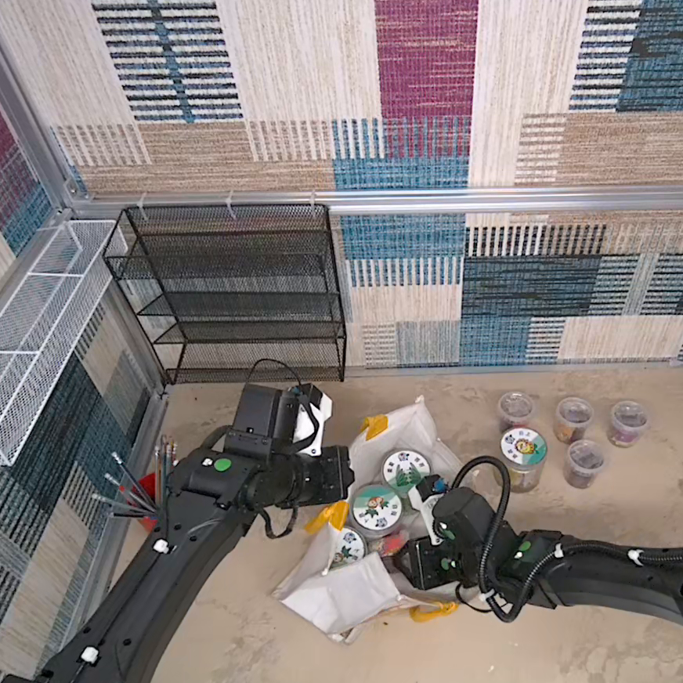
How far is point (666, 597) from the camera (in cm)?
51.5
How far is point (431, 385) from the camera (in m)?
1.21
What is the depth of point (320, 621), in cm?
88.6
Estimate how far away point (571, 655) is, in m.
0.86
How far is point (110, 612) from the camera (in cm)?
45.0
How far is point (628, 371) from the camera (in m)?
1.24
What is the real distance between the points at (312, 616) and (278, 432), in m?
0.39
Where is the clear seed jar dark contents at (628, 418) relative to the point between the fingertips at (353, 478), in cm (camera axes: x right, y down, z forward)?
46.7, -8.6, 27.5
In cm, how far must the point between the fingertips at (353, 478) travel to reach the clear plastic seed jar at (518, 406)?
41.9
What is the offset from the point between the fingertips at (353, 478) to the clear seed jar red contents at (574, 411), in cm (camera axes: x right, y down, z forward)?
37.1, -9.9, 28.5
